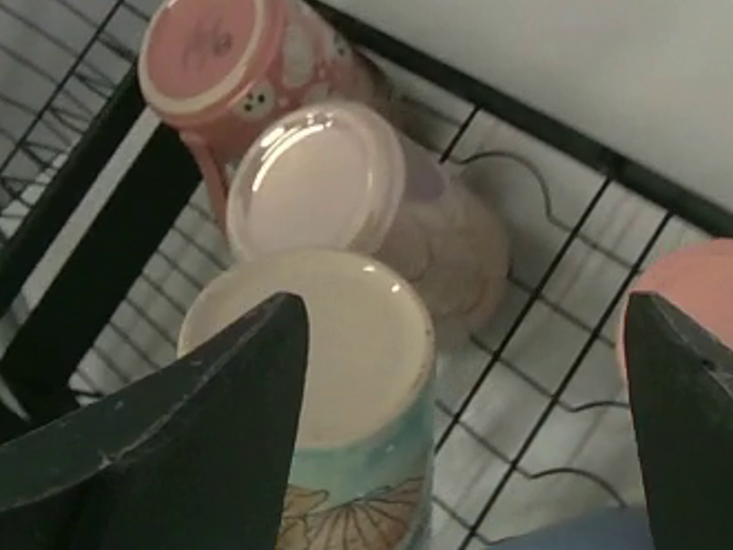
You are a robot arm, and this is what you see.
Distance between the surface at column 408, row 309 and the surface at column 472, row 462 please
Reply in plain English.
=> About 17.9 centimeters apart.
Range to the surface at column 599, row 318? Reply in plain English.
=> Its depth is about 40.1 centimeters.
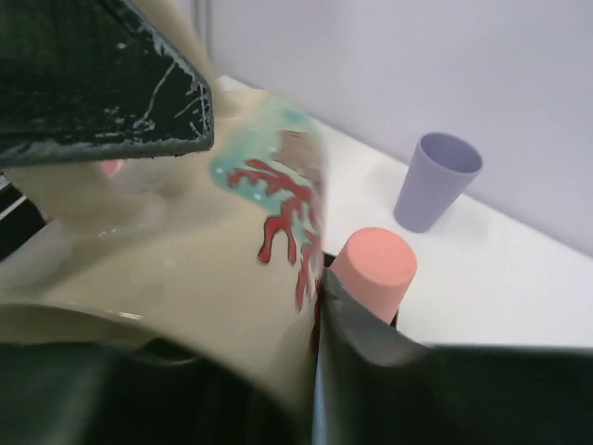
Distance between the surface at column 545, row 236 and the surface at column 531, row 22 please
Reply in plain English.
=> About 32.7 centimeters apart.
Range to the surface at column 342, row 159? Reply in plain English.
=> Its depth is about 62.7 centimeters.
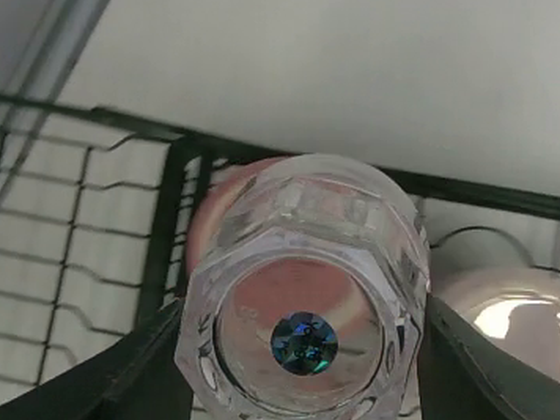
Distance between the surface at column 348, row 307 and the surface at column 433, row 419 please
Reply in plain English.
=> About 2.8 centimeters apart.
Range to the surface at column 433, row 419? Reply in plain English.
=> Its depth is about 12.1 centimeters.
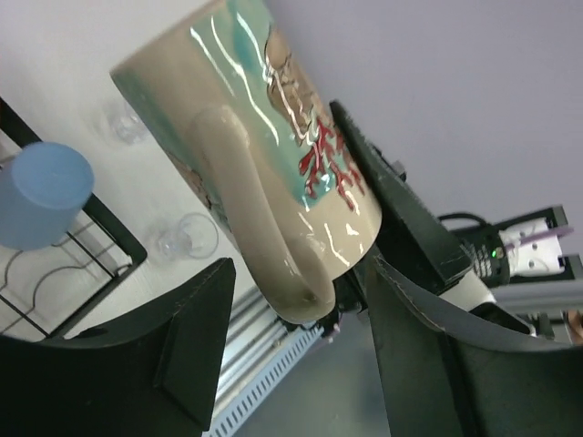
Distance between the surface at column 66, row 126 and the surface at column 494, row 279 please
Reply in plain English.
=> About 51.9 centimeters apart.
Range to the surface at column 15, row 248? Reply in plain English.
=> Its depth is about 36.6 centimeters.
